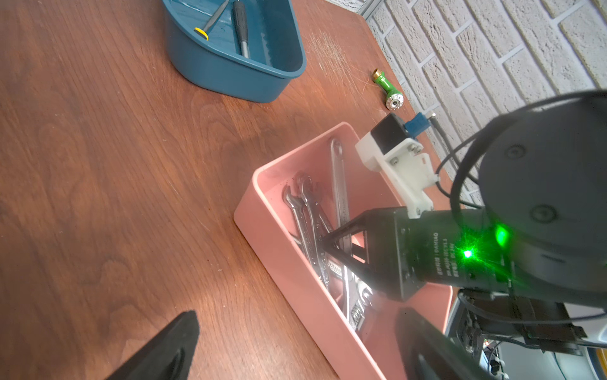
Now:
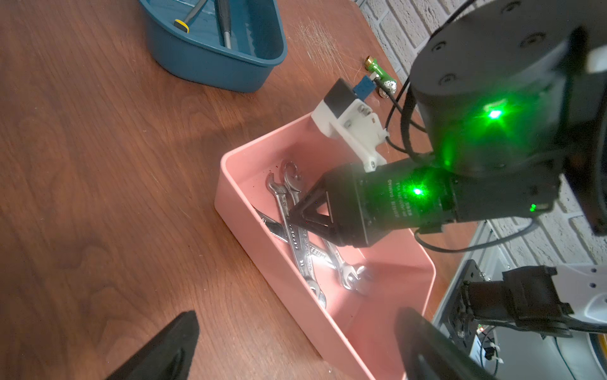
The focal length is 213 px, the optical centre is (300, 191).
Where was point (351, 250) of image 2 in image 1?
hidden
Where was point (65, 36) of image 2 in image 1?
[86, 41]
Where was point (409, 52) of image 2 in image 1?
[414, 66]
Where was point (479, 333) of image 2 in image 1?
[484, 348]
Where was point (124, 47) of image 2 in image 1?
[144, 54]
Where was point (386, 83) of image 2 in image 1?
[394, 96]
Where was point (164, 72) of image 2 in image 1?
[183, 80]
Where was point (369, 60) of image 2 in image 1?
[377, 73]
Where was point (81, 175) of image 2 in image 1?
[101, 186]
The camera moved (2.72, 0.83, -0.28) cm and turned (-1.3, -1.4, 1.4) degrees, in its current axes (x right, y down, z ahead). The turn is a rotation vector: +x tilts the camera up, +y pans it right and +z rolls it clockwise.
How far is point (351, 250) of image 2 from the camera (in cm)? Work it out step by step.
Match in image 1: hidden, so can't triangulate
Depth: about 30.3 cm
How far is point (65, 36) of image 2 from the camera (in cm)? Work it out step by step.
Match in image 1: (86, 41)
Lens distortion: small, but non-square pixels can throw off triangulation
Depth: about 20.7 cm
